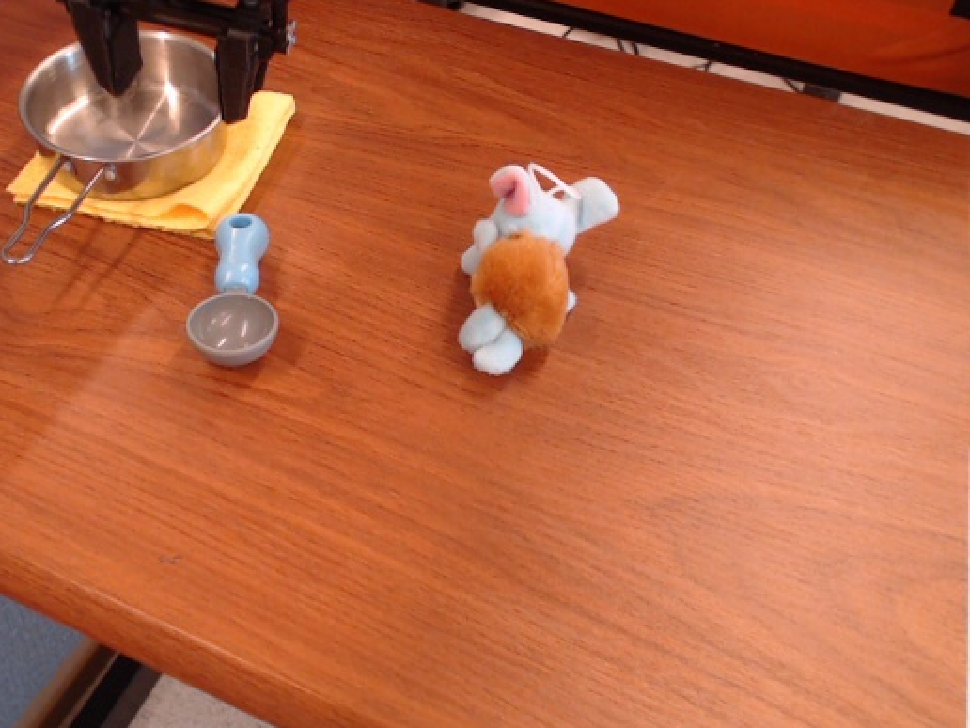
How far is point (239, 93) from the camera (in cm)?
47.0
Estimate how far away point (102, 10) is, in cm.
46.0
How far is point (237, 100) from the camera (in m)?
0.47
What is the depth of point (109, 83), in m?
0.49
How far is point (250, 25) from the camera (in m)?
0.45
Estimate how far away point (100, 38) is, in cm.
46.9
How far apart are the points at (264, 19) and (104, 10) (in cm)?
6.5
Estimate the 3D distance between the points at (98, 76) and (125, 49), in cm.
1.7
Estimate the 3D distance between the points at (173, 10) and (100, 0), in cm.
3.0
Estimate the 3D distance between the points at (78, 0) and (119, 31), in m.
0.03
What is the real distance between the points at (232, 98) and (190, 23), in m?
0.03
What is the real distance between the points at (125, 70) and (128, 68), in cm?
0.4
